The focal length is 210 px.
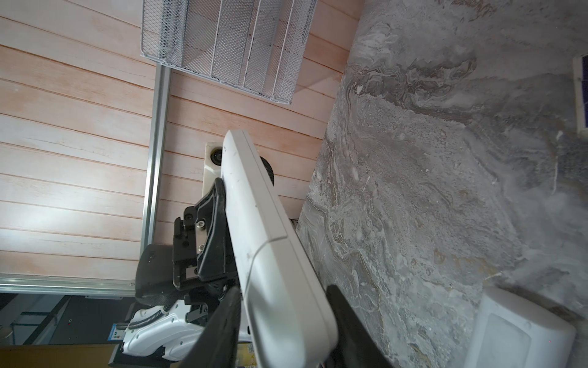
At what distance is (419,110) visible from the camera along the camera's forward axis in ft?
0.982

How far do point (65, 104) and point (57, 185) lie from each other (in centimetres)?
20.1

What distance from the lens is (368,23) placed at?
460 millimetres

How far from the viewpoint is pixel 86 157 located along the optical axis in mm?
531

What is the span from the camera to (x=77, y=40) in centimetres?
45.9

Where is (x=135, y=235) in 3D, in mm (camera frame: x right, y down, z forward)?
(-434, 151, 618)

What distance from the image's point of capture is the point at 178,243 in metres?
0.194

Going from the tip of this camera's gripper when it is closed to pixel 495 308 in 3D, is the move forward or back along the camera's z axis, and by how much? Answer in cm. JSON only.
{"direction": "forward", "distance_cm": 7.7}

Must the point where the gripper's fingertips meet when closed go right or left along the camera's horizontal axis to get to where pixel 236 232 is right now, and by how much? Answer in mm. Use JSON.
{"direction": "left", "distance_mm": 23}

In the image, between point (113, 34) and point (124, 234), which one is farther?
point (124, 234)

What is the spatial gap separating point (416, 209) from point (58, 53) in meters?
0.767

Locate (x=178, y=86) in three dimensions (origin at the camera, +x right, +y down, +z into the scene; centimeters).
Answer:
(-25.9, -22.6, 52.4)

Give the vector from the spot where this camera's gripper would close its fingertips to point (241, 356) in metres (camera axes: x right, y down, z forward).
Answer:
(-0.135, 0.527, 0.627)

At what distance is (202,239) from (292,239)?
0.429ft

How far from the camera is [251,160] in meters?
0.119

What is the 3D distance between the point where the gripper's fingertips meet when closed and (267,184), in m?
0.051

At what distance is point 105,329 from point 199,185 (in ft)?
1.889

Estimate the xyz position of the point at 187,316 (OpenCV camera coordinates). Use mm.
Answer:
(-135, 186, 301)

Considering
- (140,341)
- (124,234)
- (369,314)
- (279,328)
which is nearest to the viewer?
(279,328)

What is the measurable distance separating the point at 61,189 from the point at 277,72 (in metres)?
0.627

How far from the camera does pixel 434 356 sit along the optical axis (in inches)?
8.96

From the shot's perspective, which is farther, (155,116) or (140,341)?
(155,116)

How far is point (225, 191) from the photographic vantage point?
5.66 inches

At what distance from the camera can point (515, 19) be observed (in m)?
0.211

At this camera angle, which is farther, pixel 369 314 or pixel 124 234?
pixel 124 234

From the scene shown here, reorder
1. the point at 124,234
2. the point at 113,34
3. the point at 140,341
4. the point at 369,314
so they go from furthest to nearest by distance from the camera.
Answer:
the point at 124,234 > the point at 113,34 > the point at 140,341 > the point at 369,314

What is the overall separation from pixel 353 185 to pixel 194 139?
433mm
